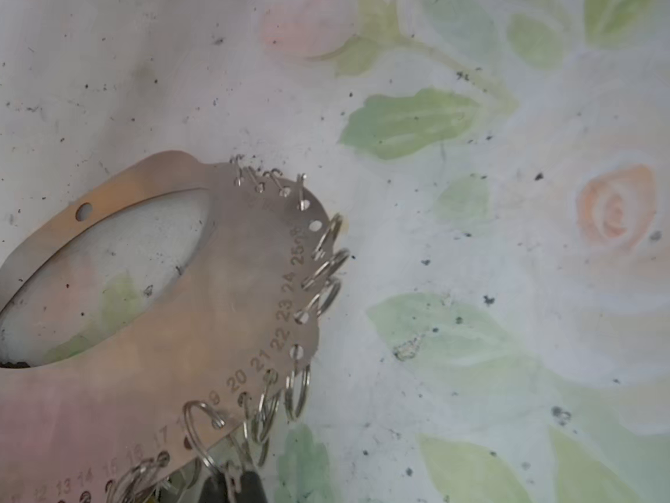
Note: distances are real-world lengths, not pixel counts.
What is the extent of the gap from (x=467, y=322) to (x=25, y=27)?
0.810 feet

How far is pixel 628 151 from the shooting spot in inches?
6.84

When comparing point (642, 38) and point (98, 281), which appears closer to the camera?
point (98, 281)

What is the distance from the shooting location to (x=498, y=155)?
0.17 meters

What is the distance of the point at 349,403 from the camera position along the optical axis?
0.480 feet

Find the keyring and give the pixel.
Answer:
(111,423)

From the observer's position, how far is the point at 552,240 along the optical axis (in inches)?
6.48

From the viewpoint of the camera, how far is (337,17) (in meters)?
0.18

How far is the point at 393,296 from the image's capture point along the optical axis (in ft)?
0.51

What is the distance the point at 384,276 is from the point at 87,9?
191mm

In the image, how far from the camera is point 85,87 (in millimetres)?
171

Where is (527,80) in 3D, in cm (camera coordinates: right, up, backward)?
(7.0, 6.1, -17.9)

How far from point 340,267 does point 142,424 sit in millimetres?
88

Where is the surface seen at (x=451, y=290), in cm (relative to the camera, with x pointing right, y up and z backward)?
(4.0, -1.4, -15.8)

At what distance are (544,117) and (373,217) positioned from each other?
72 millimetres

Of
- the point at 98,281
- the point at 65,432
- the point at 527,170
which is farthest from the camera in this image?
the point at 527,170

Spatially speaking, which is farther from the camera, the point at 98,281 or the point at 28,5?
the point at 28,5

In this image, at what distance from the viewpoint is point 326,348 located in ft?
0.49
